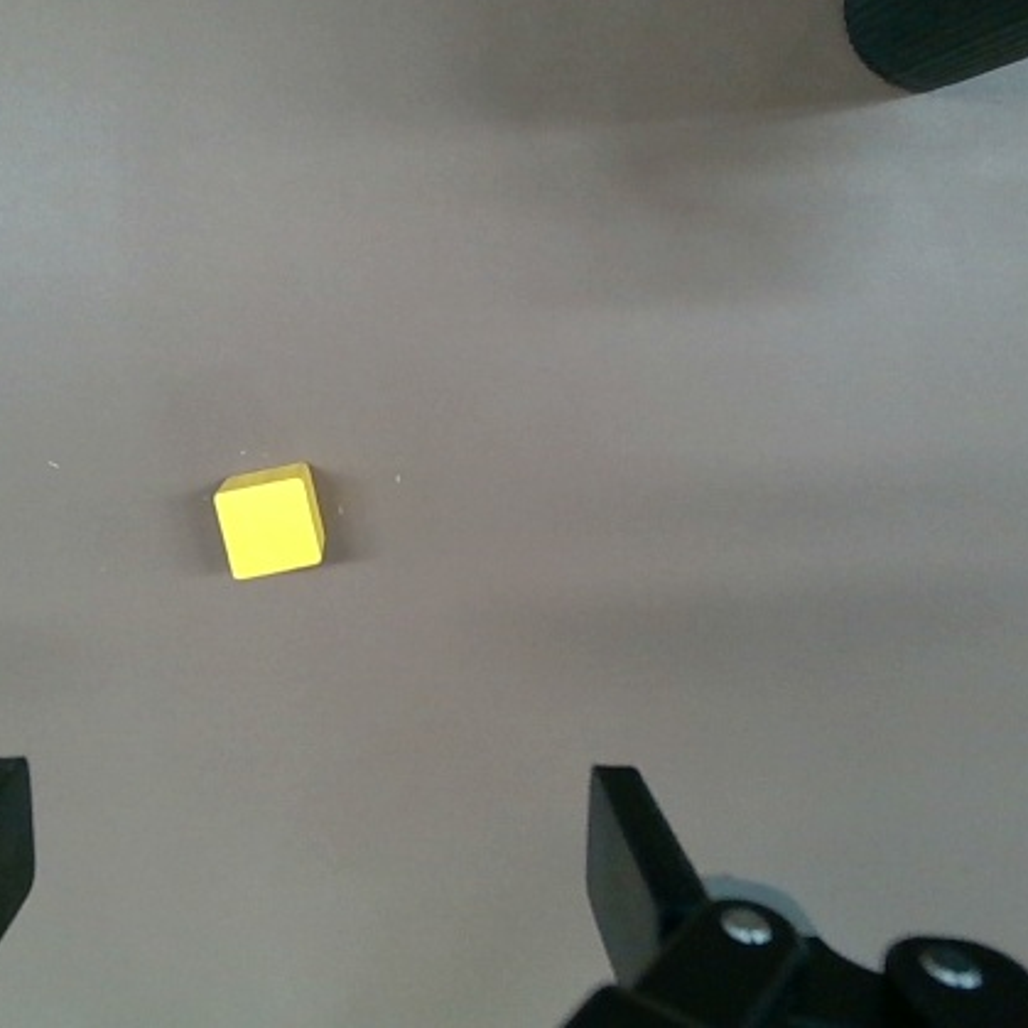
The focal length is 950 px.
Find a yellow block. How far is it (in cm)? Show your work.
Position in the image: (268, 514)
Edges: (259, 471), (281, 569)
Apparent size = √((281 - 259)² + (569 - 471)²) = 100 px
True size ≈ 5.5 cm
Distance from the camera = focal length × true size / apparent size = 950 × 5.5 / 100 = 52.2 cm
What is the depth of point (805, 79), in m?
0.525
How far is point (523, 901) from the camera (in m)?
0.603
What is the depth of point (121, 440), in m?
0.552
